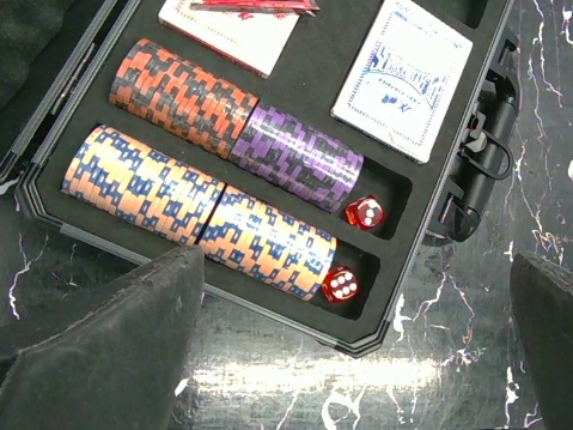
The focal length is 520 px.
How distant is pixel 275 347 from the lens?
1.115 ft

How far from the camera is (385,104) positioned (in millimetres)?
304

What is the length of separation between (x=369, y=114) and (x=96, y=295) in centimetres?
22.3

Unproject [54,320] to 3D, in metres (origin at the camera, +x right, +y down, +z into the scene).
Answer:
(-0.040, 0.018, 0.097)

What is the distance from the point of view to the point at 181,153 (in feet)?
0.94

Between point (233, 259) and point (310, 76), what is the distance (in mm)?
114

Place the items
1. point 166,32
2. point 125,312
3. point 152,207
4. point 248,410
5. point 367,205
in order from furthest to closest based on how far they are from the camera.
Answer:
point 248,410 → point 367,205 → point 166,32 → point 152,207 → point 125,312

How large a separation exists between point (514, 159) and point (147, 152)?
0.28 meters

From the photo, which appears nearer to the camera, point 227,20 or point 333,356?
point 227,20

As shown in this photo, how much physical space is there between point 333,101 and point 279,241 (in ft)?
0.30

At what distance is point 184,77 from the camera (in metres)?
0.27

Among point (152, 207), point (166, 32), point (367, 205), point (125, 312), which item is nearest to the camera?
point (125, 312)

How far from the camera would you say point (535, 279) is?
121 mm

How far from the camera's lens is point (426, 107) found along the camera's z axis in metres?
0.31

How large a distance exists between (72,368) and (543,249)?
382 mm

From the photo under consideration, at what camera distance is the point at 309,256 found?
278 mm

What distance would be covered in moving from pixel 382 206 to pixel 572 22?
265 mm

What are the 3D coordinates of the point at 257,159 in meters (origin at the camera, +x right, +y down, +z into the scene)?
(-0.014, -0.030, 0.282)

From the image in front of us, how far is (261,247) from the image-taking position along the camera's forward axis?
0.897ft

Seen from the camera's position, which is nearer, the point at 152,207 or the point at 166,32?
the point at 152,207

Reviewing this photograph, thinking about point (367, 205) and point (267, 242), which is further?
point (367, 205)

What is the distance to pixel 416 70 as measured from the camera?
310mm

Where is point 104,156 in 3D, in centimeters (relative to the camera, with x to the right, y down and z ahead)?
(-8.6, -2.8, 26.2)
